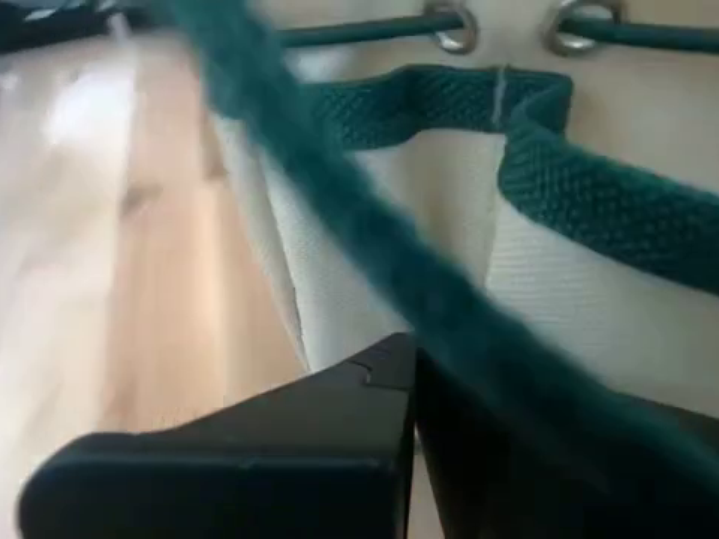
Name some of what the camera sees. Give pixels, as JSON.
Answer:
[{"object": "beige wall", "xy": [547, 313]}, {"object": "green loop handle", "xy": [337, 210]}]

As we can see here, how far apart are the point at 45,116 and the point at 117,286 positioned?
0.212 metres

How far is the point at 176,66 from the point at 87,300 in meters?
0.246

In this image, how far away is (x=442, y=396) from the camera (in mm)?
77

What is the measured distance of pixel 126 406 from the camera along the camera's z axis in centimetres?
16.4

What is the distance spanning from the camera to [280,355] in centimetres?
17.1

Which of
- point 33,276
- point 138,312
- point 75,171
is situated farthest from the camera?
point 75,171

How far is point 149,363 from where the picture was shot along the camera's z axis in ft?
0.576

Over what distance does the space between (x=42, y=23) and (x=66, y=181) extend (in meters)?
0.272

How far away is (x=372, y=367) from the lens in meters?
0.076

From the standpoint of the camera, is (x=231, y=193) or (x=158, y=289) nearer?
(x=158, y=289)

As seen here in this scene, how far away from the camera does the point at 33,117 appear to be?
0.345m

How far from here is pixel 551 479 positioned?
4.8 cm

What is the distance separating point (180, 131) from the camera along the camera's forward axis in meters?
0.301

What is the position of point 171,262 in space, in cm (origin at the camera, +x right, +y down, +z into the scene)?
(-8.2, -0.3, 21.4)

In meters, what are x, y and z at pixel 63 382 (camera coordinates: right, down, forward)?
(-0.106, 0.041, 0.174)

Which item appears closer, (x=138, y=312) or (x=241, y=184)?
(x=138, y=312)

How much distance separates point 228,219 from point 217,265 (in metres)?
0.032
